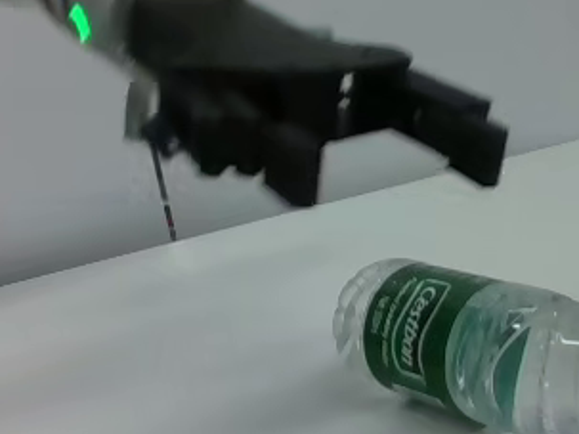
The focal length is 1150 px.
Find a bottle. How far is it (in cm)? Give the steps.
Pixel: (520, 360)
Edge pixels: (505, 432), (541, 289)
Apparent size = √((541 − 505)² + (432 − 289)²) = 147 px
Actual size ≈ 5.9 cm
Distance from the camera = focal length × actual size / apparent size = 1150 × 5.9 / 147 = 46.2 cm
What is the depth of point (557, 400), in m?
0.45
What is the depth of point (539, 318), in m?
0.46
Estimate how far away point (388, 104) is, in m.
0.42
